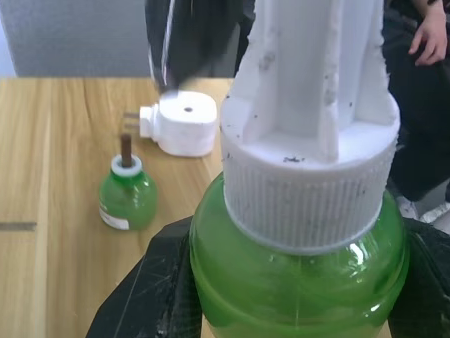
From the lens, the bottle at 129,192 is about 296 mm away.
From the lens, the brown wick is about 275 mm away.
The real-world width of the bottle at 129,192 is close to 38 mm.
